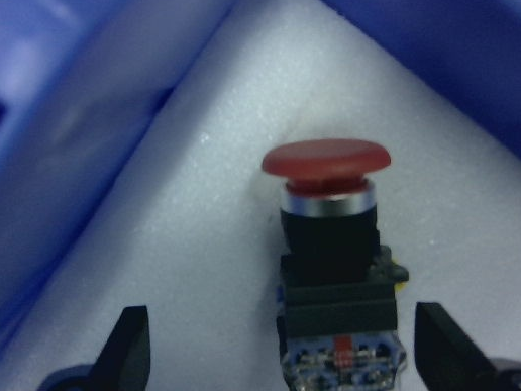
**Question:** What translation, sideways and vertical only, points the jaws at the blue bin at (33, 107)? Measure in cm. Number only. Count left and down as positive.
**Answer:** +3.4, -7.4

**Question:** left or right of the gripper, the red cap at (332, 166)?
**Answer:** right

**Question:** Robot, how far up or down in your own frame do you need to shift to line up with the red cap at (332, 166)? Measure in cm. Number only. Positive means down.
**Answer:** -5.7

